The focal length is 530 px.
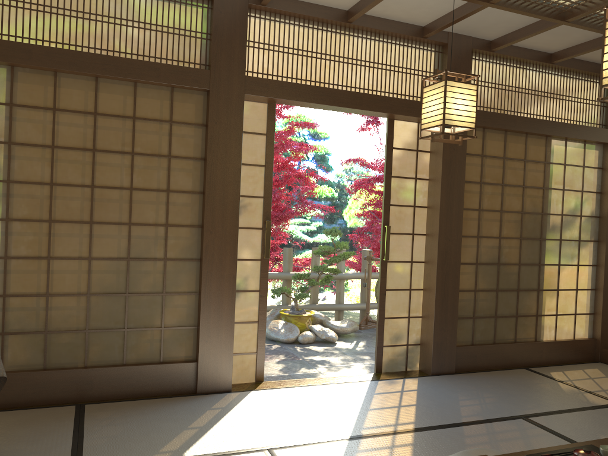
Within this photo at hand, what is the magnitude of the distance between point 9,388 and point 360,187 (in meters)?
7.38

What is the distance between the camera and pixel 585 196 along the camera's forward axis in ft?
17.5

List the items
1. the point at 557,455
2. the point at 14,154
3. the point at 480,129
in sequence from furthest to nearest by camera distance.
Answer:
the point at 480,129, the point at 14,154, the point at 557,455

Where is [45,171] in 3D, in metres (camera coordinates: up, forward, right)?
(0.37, 3.52, -1.73)

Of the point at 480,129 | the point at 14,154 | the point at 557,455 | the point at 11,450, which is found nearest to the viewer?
the point at 557,455

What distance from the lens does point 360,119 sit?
11089 millimetres

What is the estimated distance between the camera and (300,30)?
13.6ft

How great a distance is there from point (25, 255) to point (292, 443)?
2125 millimetres

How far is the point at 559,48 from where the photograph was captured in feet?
16.0

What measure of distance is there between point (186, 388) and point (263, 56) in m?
2.57

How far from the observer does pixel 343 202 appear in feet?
36.4

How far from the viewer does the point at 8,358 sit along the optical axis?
3476 mm

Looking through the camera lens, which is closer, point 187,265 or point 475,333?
point 187,265

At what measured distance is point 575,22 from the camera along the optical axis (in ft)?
13.2

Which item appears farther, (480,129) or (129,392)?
(480,129)

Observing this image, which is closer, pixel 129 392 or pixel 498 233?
pixel 129 392

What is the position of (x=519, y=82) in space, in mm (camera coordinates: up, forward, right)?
(1374, 4984, 2043)

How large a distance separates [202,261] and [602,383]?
142 inches

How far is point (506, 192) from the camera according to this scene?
497cm

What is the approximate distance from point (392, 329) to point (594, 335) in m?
2.34

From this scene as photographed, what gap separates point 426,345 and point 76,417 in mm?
2880

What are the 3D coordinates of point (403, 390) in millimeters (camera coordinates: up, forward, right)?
(-1280, 4151, 784)

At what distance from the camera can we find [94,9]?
3593 mm
